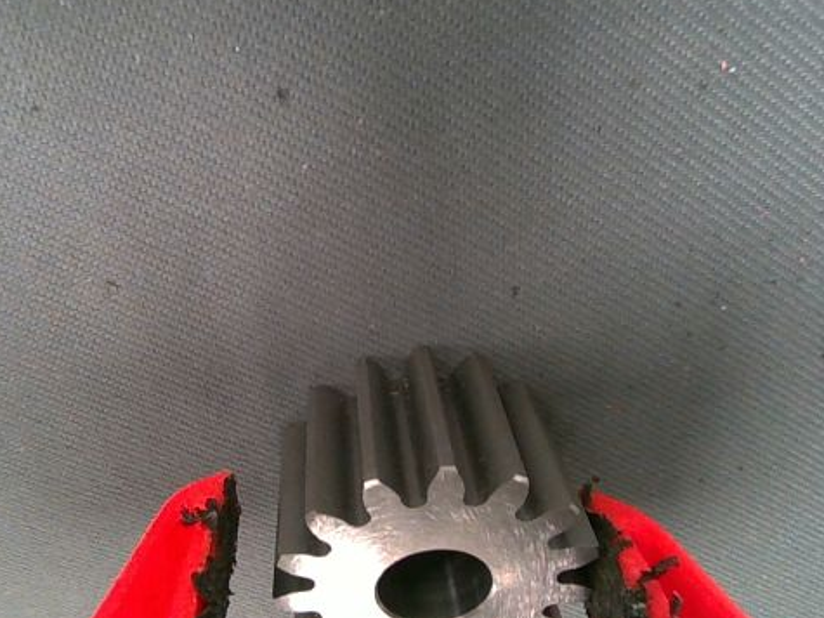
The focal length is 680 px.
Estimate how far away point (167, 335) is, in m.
0.098
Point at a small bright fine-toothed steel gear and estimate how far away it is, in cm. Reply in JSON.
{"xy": [432, 528], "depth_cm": 7.9}
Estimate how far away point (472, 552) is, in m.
0.081
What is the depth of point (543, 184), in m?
0.087
